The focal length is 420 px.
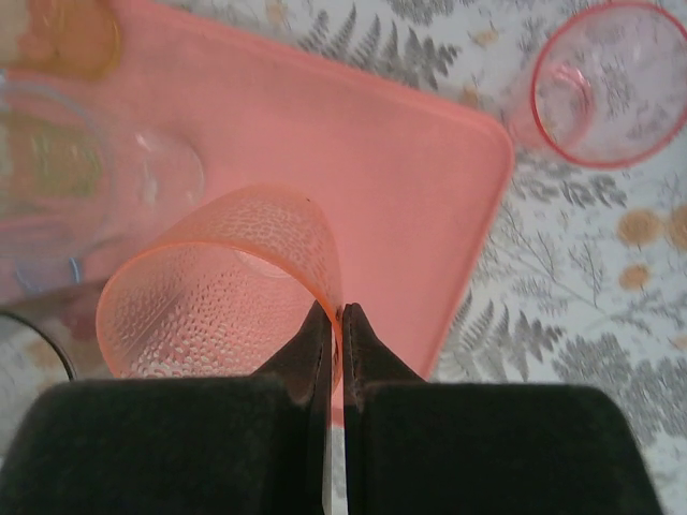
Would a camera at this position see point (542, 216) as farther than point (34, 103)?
Yes

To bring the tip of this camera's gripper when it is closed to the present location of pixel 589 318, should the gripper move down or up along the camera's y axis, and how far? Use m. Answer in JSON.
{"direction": "down", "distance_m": 0.030}

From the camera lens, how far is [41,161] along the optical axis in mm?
269

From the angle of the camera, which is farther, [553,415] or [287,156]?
[287,156]

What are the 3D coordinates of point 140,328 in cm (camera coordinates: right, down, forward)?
(-7.1, 2.5, 14.4)

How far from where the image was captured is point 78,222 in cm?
33.1

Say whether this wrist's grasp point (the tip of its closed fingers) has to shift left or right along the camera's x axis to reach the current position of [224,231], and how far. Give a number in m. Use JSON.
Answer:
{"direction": "left", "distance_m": 0.033}

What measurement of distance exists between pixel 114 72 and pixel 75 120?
57 millimetres

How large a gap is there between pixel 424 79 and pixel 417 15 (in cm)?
4.5

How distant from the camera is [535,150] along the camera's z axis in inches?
12.25

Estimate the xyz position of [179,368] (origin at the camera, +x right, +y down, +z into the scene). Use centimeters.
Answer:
(-6.1, 4.1, 15.4)

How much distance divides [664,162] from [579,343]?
15.0cm

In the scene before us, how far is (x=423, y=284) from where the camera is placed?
33.2 cm

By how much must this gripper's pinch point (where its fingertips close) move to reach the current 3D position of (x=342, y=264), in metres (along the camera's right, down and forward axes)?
(0.000, -0.012, 0.184)

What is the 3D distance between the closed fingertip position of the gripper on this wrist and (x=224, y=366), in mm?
54

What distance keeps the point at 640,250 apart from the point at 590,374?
106 mm

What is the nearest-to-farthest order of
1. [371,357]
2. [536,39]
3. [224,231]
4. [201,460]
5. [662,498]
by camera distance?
[201,460]
[371,357]
[224,231]
[536,39]
[662,498]

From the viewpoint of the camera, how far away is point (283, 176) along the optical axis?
1.065 ft

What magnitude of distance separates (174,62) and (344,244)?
7.36 inches

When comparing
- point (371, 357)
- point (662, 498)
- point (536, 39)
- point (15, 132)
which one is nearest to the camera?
point (371, 357)

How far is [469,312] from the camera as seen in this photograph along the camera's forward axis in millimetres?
337

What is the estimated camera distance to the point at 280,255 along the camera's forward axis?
0.119 metres

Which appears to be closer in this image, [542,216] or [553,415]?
[553,415]

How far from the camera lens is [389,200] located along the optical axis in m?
0.322

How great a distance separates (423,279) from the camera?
33.1 cm

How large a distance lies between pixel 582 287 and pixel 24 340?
47.4 centimetres

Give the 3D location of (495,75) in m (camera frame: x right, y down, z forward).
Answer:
(0.109, -0.131, 0.304)
